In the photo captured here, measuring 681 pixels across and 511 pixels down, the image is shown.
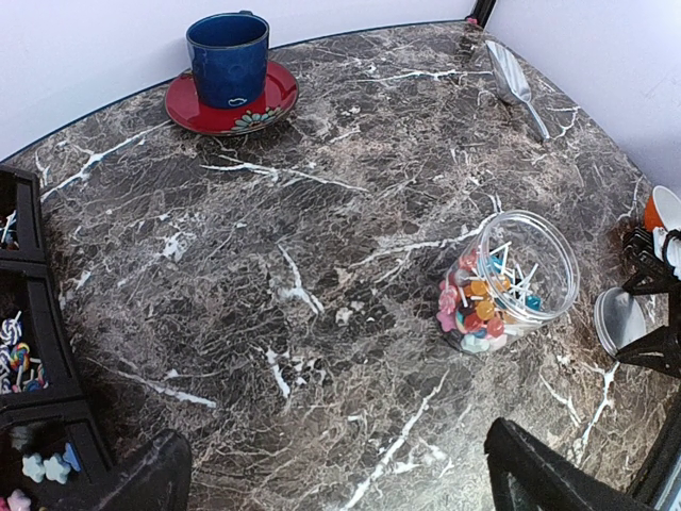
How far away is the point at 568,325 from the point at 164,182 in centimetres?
43.5

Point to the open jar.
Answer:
[511,282]

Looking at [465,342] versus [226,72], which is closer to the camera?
[465,342]

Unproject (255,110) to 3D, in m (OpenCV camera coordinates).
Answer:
(-0.086, -0.167, 0.386)

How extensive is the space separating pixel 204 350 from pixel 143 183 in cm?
18.4

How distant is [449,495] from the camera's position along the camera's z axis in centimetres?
23.2

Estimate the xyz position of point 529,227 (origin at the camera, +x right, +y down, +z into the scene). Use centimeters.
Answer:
(15.4, -2.3, 25.6)

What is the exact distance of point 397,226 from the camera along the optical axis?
0.343 m

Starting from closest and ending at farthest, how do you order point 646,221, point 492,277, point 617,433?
point 492,277 → point 617,433 → point 646,221

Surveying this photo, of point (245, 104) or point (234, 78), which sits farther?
point (245, 104)

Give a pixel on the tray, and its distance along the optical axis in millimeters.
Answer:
(53, 351), 209 millimeters

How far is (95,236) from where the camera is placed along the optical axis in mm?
296

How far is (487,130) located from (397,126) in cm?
13.4

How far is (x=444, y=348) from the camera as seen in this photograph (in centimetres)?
29.1

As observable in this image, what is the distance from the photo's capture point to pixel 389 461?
24.2cm

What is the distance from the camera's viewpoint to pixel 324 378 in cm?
26.8

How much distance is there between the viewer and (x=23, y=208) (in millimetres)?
256

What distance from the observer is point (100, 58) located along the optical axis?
1.119 ft

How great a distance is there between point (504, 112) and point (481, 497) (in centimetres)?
49.1
